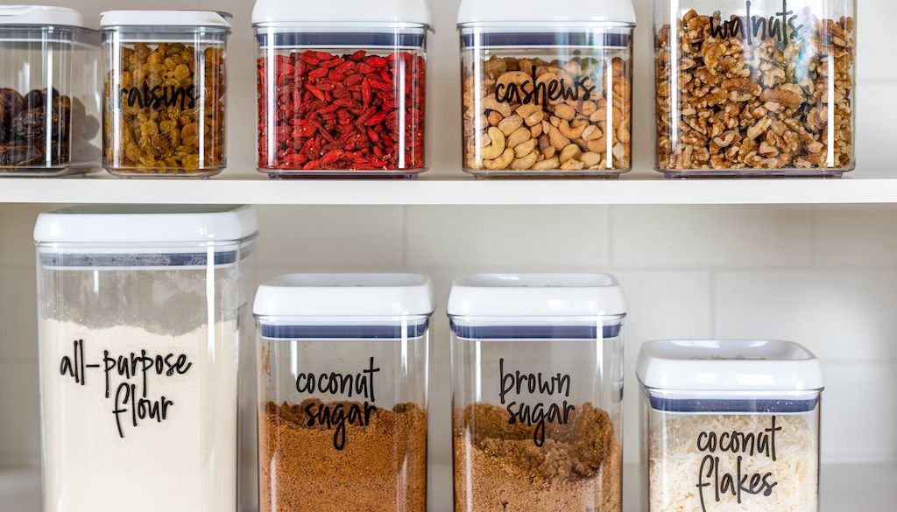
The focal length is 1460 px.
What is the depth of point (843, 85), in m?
0.945
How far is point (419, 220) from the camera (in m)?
1.128
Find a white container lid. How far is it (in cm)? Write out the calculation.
Location: (144, 225)
Endpoints: (34, 228), (257, 223)
Size in pixels = √((257 − 34)² + (228 − 223)²) = 223 px
Real size ≈ 14.3 cm
Distance = focal length × real size ÷ size in pixels = 1460 × 14.3 ÷ 223 = 93.6 cm
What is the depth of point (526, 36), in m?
0.941
